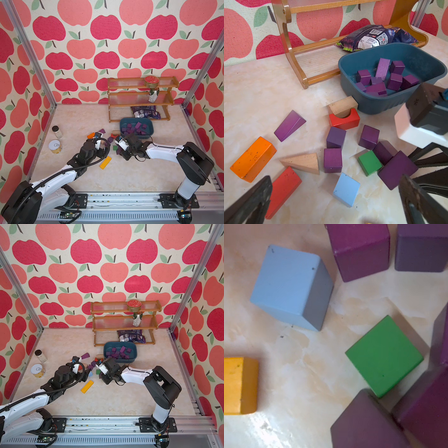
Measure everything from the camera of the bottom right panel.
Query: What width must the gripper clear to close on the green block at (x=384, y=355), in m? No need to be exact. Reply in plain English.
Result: The width of the green block at (x=384, y=355) is 0.03 meters.
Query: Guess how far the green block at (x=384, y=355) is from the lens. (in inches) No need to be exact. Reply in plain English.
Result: The green block at (x=384, y=355) is at a depth of 4 inches.
